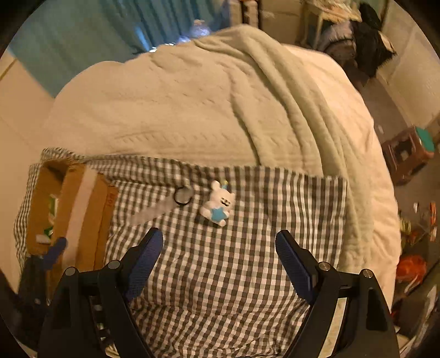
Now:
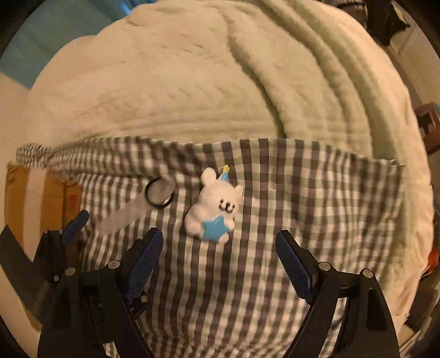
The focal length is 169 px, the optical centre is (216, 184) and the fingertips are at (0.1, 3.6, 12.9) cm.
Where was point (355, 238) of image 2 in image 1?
[312, 230]
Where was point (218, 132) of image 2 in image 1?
[222, 161]
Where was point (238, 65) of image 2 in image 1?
[235, 119]
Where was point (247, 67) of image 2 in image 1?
[241, 121]
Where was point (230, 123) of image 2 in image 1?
[229, 156]
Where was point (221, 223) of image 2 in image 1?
[221, 211]
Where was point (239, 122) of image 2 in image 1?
[234, 155]
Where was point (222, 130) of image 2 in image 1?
[224, 160]
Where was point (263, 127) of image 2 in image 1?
[248, 159]
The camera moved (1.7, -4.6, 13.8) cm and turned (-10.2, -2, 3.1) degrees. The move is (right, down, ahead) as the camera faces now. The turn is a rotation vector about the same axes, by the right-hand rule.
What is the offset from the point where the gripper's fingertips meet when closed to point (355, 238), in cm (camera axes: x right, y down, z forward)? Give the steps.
Match in image 1: (312, 230)
Lens distortion: too large to triangulate
Estimated depth ≈ 13.5 cm
Right of the camera ≈ 15.8 cm
Down from the camera ≈ 6.1 cm
From the fingertips = (right, down, depth) - fingertips = (15.8, 6.1, 13.5) - (0.1, 3.6, 12.9) = (15.7, 2.5, 0.6) cm
Between the fingers? no
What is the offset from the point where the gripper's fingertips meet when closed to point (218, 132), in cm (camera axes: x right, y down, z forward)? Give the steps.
Match in image 1: (222, 161)
Lens distortion: small
Without the rotation = (222, 161) rotated by (10.2, 2, -3.1) degrees = (226, 129)
Shift in x = 226 - 218 = 8 px, too small to triangulate
Estimated depth ≈ 19.5 cm
Right of the camera = (x - centre x) * depth / focal length = (218 - 216) * 19.5 / 169 = 0.2 cm
Down from the camera = (y - centre y) * depth / focal length = (132 - 184) * 19.5 / 169 = -6.0 cm
From the fingertips = (right, down, depth) - fingertips = (0.2, -6.0, 19.5) - (0.1, 3.6, 12.9) = (0.1, -9.6, 6.6) cm
Between the fingers? no
